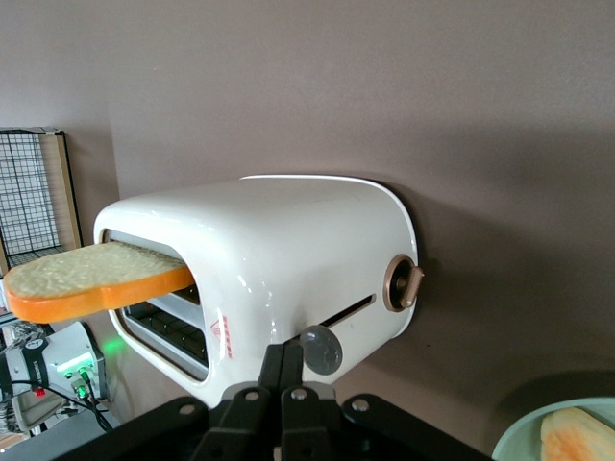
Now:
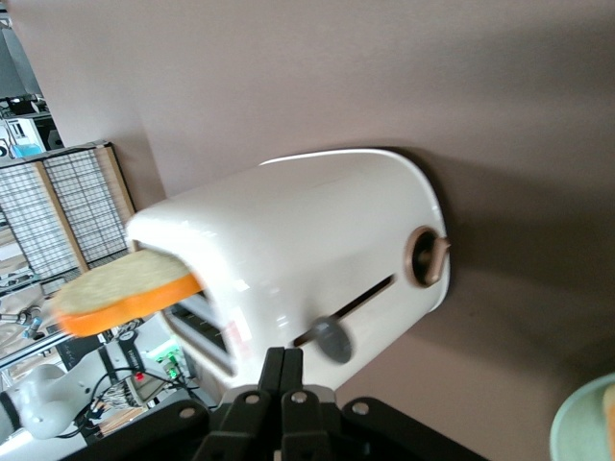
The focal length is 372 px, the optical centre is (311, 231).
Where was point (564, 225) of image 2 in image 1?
[522, 269]
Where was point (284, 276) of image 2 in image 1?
[286, 278]
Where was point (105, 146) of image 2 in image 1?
[55, 134]
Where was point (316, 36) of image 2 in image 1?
[321, 69]
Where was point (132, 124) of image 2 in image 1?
[95, 117]
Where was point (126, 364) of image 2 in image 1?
[27, 377]
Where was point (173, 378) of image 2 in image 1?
[81, 398]
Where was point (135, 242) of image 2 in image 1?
[103, 232]
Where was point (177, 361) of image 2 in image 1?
[89, 378]
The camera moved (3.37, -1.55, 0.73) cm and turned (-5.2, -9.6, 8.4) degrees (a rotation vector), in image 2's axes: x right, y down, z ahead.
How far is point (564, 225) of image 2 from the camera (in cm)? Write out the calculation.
Same point in image 1: (522, 269)
Lens distortion: small
Corrected for the turn = (522, 269) rotated by (5.2, 9.6, -8.4) degrees = (615, 198)
Parallax in x = 615 − 564 = 51 px
Pixels from centre = 615 − 311 = 304 px
Depth = (focal length × move right − pixels from centre × move ahead) ÷ parallax = (372 × 3.37 − 304 × 0.73) ÷ 51 = (1253.64 − 221.92) ÷ 51 = 1031.72 ÷ 51 = 20.2 cm
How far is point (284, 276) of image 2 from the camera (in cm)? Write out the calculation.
Same point in image 1: (286, 278)
Lens distortion: small
Corrected for the turn = (286, 278) rotated by (5.2, 9.6, -8.4) degrees = (353, 243)
Parallax in x = 353 − 284 = 69 px
Pixels from centre = 353 − 311 = 42 px
Depth = (focal length × move right − pixels from centre × move ahead) ÷ parallax = (372 × 3.37 − 42 × 0.73) ÷ 69 = (1253.64 − 30.66) ÷ 69 = 1222.98 ÷ 69 = 17.7 cm
